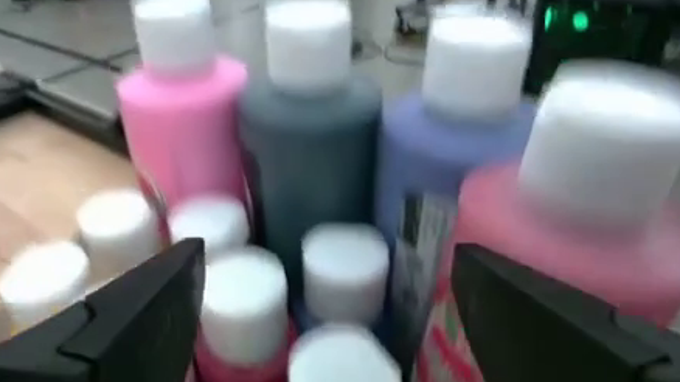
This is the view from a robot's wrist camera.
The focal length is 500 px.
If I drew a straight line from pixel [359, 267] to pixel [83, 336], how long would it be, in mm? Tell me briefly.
The distance separating pixel [359, 267] and pixel [83, 336] is roughly 101 mm.
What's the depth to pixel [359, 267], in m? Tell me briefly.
Seen from the camera, pixel [359, 267] lies at a depth of 0.156 m.
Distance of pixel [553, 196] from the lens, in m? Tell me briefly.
The distance from the camera to pixel [553, 196] is 0.104 m.
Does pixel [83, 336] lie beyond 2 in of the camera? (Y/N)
Y
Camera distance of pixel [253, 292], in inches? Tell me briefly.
The z-distance from the camera to pixel [253, 292] is 5.6 in.
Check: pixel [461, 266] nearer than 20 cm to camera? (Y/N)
Y
